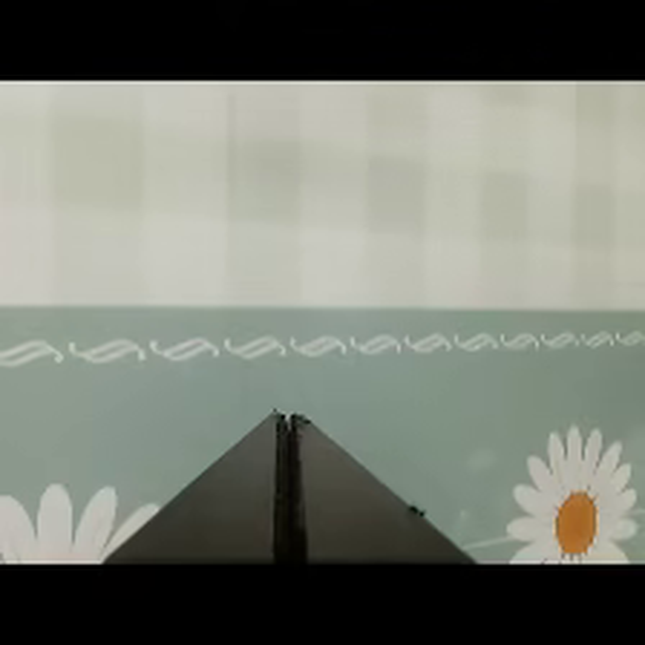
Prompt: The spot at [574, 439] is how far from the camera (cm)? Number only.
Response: 43.5

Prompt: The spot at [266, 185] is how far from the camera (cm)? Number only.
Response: 33.0

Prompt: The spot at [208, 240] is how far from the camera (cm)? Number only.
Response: 31.6

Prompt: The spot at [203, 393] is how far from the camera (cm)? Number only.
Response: 31.5

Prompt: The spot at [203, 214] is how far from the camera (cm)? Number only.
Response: 31.5

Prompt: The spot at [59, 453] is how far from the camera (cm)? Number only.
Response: 28.4

